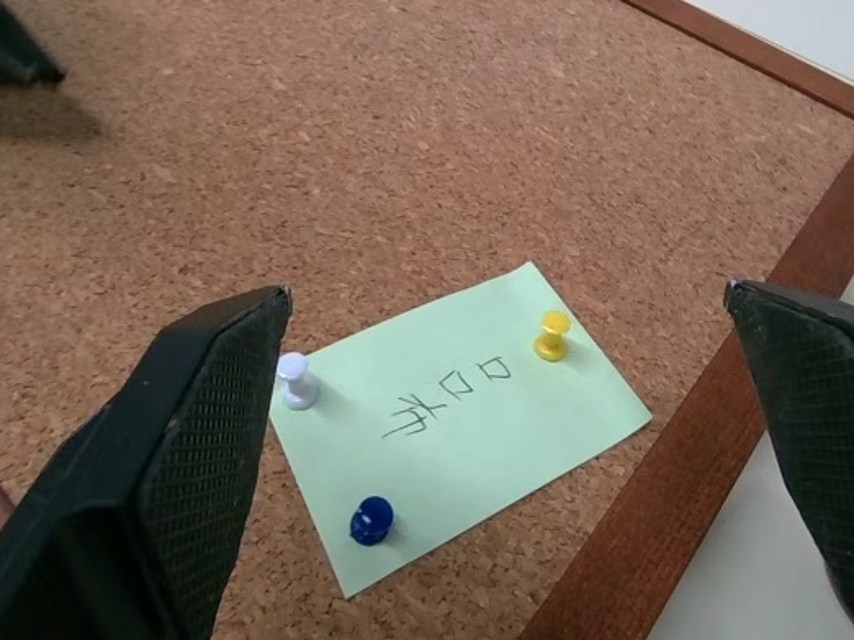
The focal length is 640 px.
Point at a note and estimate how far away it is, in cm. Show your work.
Location: (463, 419)
Endpoints: (298, 487), (581, 325)
Size in pixels = √((581 - 298)² + (487 - 325)²) = 326 px
Real size ≈ 7.5 cm
Depth = focal length · real size / size in pixels = 640 · 7.5 / 326 = 14.7 cm
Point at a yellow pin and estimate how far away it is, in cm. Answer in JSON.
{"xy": [553, 333], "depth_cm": 14.6}
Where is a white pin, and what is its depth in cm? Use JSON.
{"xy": [296, 382], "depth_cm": 13.8}
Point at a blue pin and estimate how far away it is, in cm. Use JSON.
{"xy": [370, 521], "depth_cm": 12.0}
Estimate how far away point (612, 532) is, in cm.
12.8
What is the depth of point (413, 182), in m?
0.185
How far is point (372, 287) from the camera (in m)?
0.161
